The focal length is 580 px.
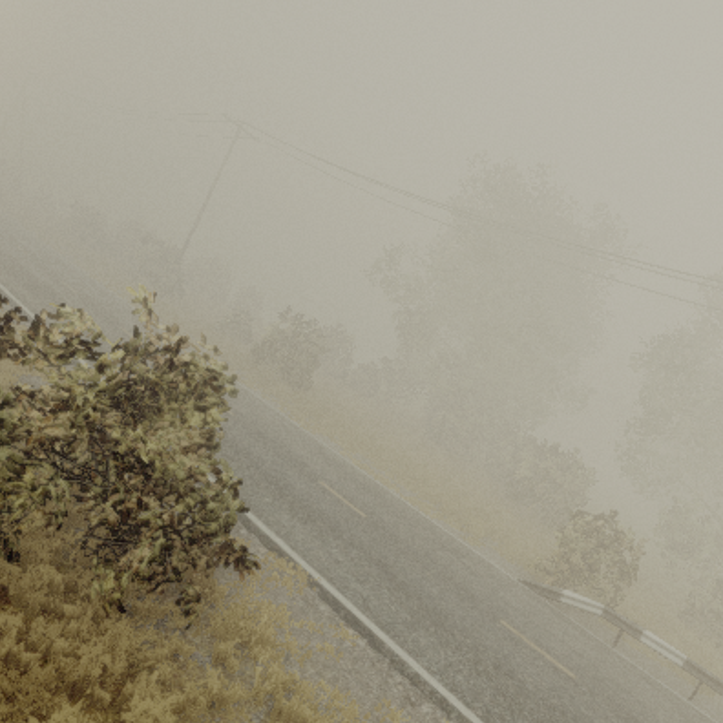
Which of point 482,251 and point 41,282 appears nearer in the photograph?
point 41,282

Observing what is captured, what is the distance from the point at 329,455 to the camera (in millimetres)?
18751

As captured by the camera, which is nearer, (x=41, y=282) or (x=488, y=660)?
(x=488, y=660)

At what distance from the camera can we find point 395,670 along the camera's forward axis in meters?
8.61

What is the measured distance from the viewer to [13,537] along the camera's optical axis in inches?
299

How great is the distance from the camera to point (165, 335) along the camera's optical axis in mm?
7313

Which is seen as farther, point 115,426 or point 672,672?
point 672,672

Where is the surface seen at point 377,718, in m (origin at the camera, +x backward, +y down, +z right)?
(-7.38, 4.79, 0.21)

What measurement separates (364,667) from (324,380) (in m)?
27.7

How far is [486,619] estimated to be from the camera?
1140cm

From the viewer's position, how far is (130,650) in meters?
6.36

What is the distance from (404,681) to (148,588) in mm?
4006

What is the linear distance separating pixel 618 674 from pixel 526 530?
30.0ft

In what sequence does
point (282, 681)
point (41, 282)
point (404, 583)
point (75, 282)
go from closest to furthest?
point (282, 681) < point (404, 583) < point (41, 282) < point (75, 282)

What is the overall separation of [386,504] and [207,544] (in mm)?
9391

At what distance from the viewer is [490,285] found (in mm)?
31846

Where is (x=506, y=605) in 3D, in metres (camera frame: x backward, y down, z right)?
(-12.73, 5.61, 3.33)

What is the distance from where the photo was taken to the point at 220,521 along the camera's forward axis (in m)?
7.10

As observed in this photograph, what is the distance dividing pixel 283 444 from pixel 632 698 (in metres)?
10.9

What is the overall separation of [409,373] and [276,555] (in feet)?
90.5

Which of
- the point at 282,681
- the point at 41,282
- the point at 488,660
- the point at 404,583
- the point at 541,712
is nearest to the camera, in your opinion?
the point at 282,681
